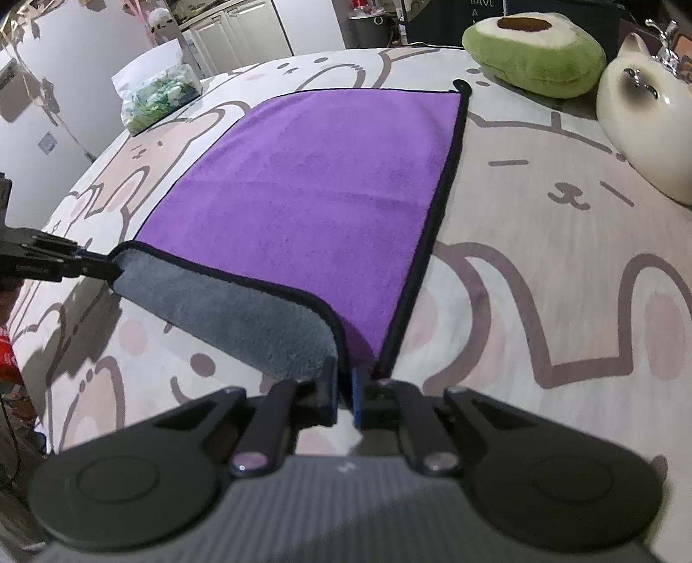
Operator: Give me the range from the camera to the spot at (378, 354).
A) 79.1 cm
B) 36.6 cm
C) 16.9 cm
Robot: C
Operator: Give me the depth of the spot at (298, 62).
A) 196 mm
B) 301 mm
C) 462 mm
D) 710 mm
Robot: C
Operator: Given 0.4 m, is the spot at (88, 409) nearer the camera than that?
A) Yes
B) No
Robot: A
